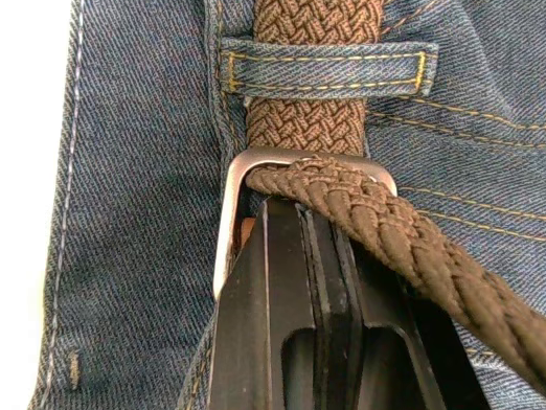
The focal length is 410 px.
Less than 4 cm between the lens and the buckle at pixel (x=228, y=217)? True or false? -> false
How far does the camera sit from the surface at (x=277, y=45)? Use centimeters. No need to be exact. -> approx. 9 cm
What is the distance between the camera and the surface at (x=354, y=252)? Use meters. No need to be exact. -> approx. 0.06 m
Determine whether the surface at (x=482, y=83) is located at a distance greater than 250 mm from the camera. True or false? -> false
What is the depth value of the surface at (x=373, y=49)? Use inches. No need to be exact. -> approx. 4 in
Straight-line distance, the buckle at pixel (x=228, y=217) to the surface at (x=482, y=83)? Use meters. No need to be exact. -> approx. 0.07 m
